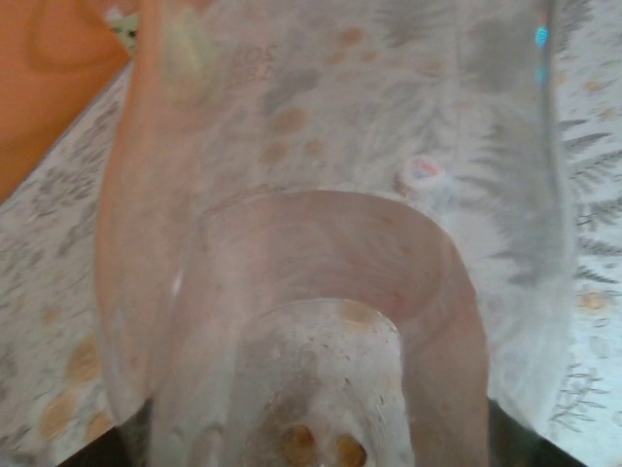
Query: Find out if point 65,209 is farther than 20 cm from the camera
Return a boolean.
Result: true
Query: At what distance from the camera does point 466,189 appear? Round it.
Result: 26 cm
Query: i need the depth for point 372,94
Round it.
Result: 34 cm
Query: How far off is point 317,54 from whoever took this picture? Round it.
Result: 39 cm
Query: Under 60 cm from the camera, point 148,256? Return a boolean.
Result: true
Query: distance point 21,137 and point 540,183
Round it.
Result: 59 cm
